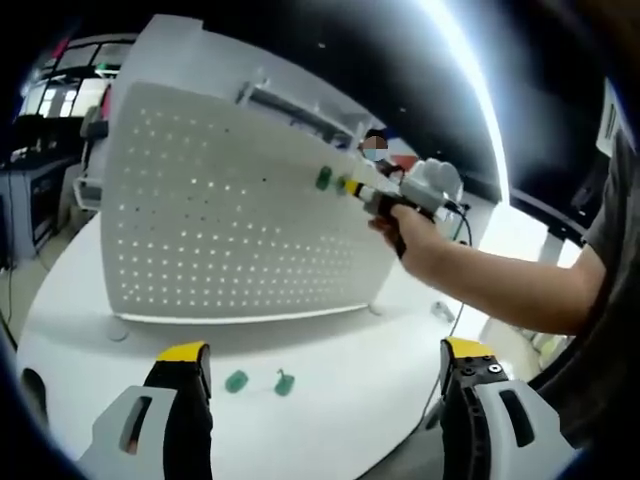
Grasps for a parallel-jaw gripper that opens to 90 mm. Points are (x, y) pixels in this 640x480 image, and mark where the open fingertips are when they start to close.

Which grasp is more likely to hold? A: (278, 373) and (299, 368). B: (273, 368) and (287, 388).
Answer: B

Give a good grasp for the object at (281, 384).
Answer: [[268, 385], [292, 373]]

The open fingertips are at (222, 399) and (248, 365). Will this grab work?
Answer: Yes

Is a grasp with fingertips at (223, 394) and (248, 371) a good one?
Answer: Yes

